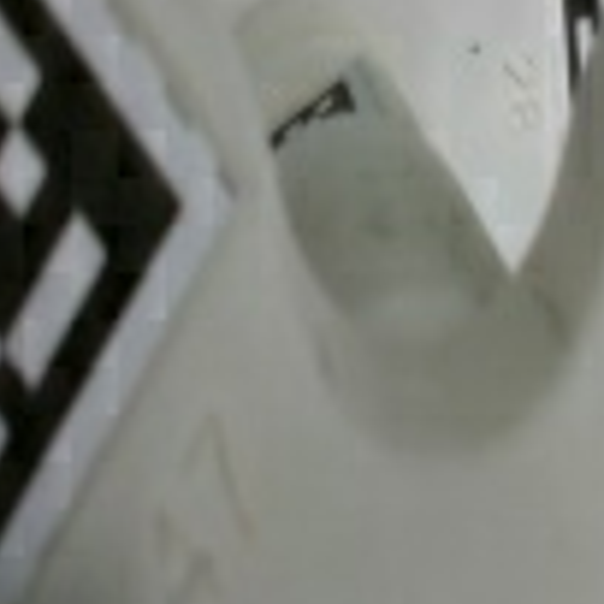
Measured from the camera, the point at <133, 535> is three inches away.
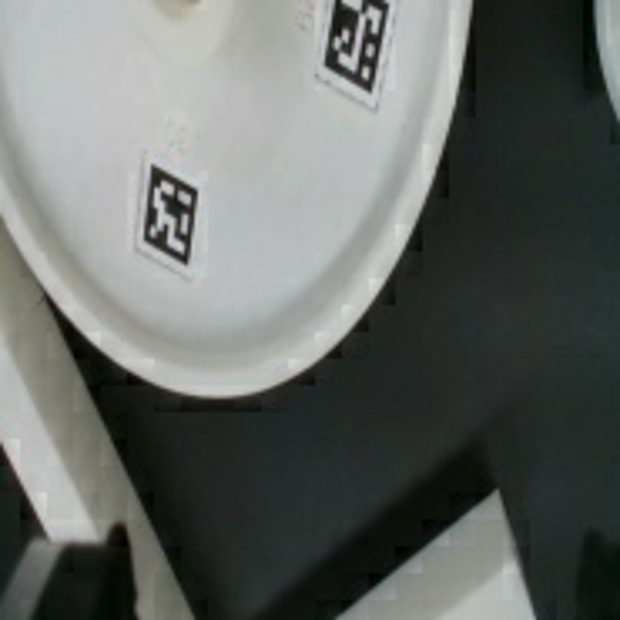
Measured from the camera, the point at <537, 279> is nine inches away.
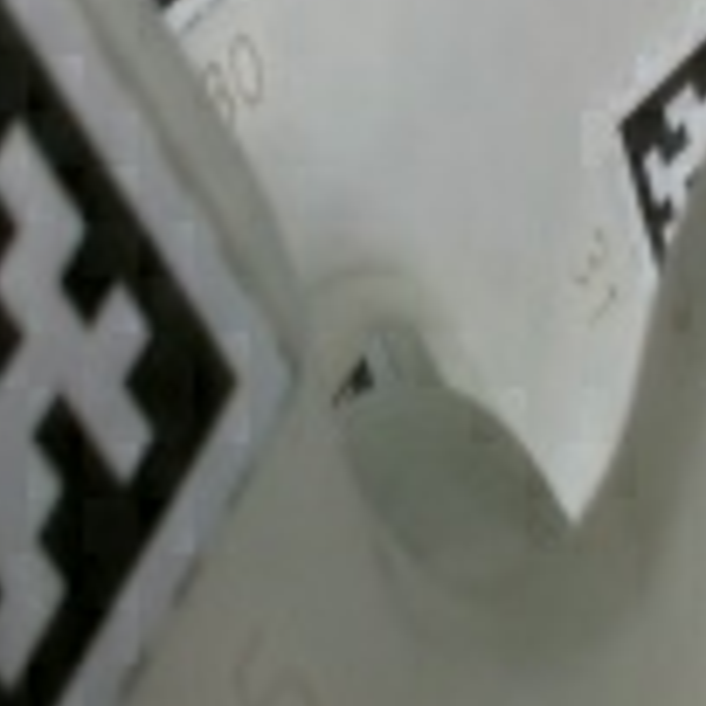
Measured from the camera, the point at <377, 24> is six inches away.
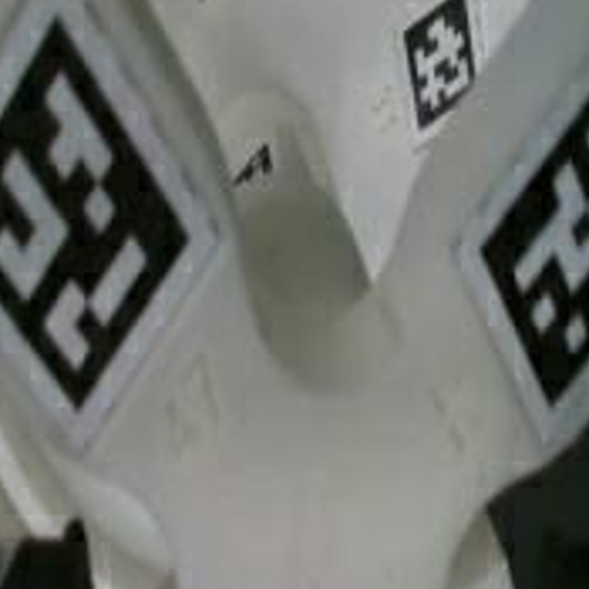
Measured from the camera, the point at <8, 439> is seven inches away.
